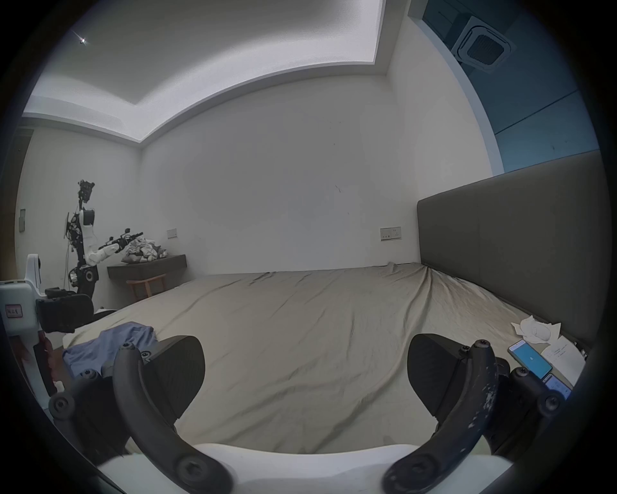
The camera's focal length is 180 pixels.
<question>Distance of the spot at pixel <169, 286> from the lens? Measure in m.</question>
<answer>1.74</answer>
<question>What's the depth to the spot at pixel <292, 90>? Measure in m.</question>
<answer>1.34</answer>
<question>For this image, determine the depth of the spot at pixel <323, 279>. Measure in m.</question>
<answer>1.21</answer>
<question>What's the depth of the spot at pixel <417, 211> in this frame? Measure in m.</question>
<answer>1.30</answer>
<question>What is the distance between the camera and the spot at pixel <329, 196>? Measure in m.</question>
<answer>1.41</answer>
